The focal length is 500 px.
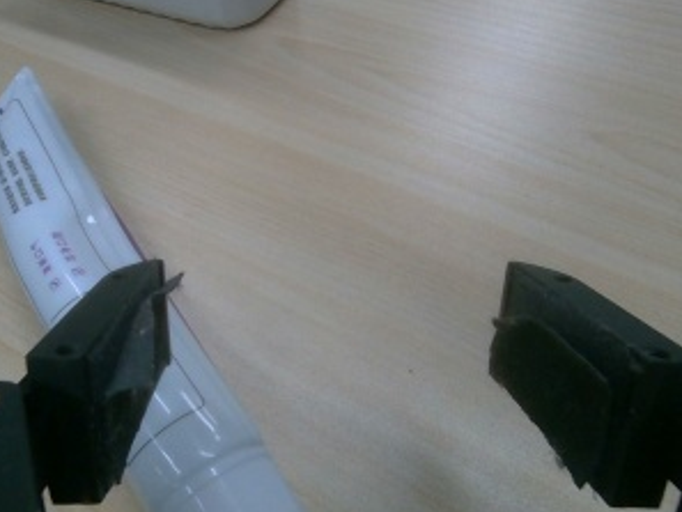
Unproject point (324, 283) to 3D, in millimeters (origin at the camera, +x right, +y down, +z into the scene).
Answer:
(-6, 9, 162)

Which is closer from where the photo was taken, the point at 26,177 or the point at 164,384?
the point at 164,384

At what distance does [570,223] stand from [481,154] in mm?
42

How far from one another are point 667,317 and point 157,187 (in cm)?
17.4

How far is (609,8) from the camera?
26.3 centimetres

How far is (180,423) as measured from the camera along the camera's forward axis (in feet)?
0.35

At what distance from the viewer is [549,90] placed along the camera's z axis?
0.22m

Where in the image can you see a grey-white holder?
(180, 1)

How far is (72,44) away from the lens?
0.780 ft

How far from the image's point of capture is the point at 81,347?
0.06 m

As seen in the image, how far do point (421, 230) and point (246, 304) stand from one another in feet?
0.21

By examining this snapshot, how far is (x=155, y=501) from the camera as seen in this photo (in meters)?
0.10

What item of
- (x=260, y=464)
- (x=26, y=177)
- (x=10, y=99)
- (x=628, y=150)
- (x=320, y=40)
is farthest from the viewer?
(x=320, y=40)

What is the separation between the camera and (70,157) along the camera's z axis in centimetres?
16.0

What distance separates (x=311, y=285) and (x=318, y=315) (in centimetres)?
1.1

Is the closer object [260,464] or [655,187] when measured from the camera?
[260,464]

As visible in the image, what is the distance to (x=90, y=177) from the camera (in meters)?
0.16

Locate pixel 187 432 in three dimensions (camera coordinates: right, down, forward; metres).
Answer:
(-0.034, 0.039, 0.105)

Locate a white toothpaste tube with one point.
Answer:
[81, 281]
